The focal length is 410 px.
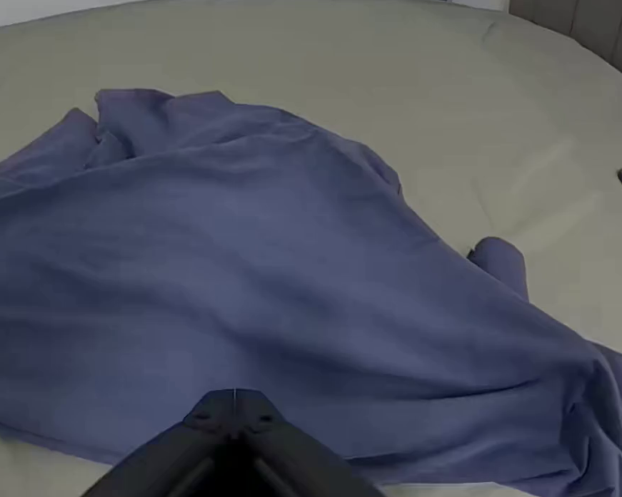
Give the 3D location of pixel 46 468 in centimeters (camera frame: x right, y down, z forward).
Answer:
(-13.4, 12.3, 16.5)

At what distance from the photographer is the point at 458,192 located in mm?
360

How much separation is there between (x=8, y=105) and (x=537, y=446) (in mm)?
674

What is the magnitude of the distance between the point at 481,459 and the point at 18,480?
249 millimetres

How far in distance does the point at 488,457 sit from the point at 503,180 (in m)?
0.273

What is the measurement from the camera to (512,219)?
342mm

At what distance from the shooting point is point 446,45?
658 mm

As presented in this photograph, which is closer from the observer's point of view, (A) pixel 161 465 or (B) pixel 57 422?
(A) pixel 161 465

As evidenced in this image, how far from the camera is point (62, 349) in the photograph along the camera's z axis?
0.622ft

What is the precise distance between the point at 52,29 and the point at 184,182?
855mm

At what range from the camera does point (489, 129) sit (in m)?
0.446

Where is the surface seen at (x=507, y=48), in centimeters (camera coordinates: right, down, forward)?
(39.7, -37.3, 67.5)

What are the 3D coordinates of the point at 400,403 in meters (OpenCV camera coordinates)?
(0.049, 0.081, 0.204)

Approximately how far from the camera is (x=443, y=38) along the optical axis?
689 millimetres

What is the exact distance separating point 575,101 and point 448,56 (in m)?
0.223

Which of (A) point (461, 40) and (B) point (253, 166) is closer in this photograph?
(B) point (253, 166)

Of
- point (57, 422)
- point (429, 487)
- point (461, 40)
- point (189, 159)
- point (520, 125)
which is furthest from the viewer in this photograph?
point (461, 40)

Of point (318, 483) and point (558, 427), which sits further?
point (558, 427)

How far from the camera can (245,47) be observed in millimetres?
595

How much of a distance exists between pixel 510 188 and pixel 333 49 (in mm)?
379

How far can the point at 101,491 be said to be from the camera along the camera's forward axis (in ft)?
0.194

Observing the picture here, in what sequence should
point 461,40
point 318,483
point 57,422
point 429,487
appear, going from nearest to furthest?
point 318,483 < point 57,422 < point 429,487 < point 461,40

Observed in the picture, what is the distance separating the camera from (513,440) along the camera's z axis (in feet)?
0.642
